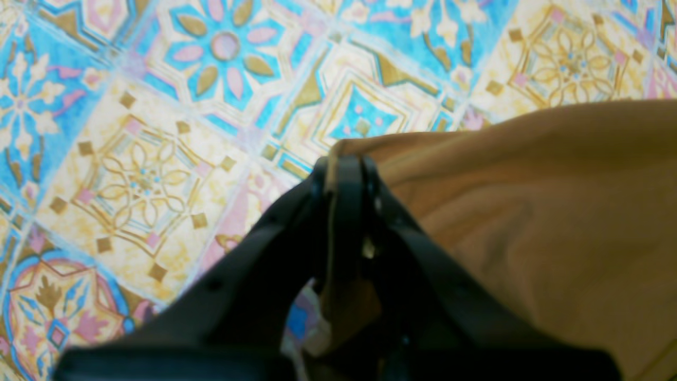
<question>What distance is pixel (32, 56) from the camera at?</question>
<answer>160 millimeters or so.</answer>
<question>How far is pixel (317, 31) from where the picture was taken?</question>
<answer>It's roughly 162 millimeters from the lens.</answer>
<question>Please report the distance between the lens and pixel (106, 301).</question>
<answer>150 millimeters.</answer>
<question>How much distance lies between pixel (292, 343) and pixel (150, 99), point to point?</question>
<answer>I'd say 153 millimeters.</answer>
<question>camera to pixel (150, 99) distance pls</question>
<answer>Pixel (150, 99) sits about 158 millimeters away.</answer>
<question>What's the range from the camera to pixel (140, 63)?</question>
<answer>It's about 160 millimeters away.</answer>
